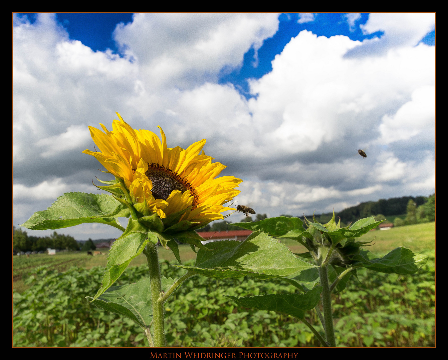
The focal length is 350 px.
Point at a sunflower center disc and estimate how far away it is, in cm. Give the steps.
Pixel: (164, 183)
Endpoints: (145, 174), (184, 191)
Apparent size = sqrt((184 - 145)**2 + (191 - 174)**2) = 43 px
True size ~ 3.8 cm
Distance = focal length * true size / apparent size = 350 * 3.8 / 43 = 30.9 cm
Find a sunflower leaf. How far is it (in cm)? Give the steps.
Pixel: (247, 259)
Endpoints: (177, 266), (316, 266)
Apparent size = 316 - 177 = 139 px
True size ~ 10.2 cm
Distance = focal length * true size / apparent size = 350 * 10.2 / 139 = 25.7 cm
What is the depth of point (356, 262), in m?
0.312
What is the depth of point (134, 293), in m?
0.350
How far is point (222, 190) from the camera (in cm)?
29.7
